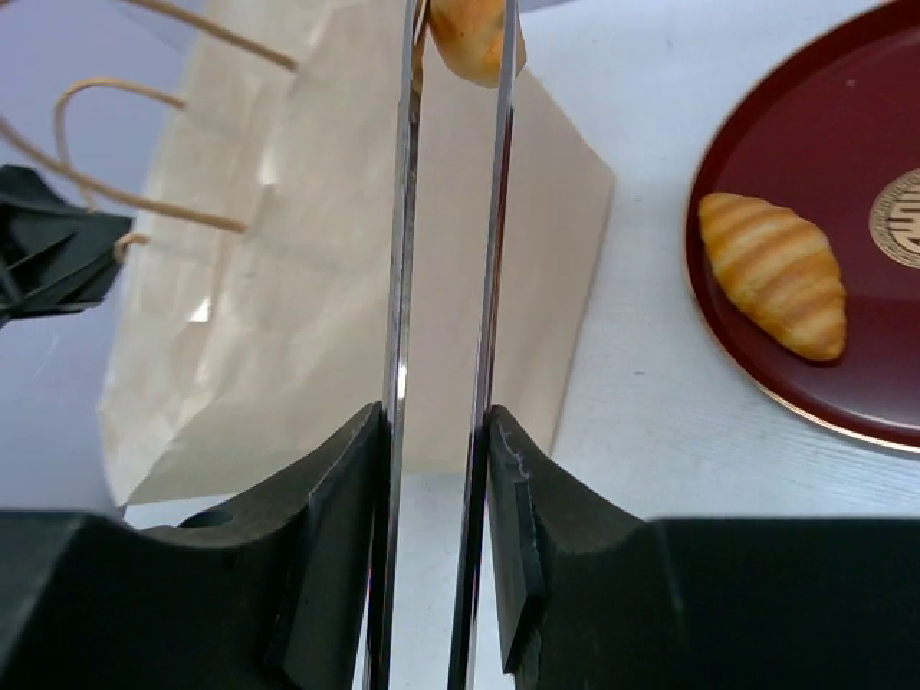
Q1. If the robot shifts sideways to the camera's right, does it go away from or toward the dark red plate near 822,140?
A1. Toward.

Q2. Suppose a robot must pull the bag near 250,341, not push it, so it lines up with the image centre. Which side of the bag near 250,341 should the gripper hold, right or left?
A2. Right.

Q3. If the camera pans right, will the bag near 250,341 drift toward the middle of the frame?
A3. No.

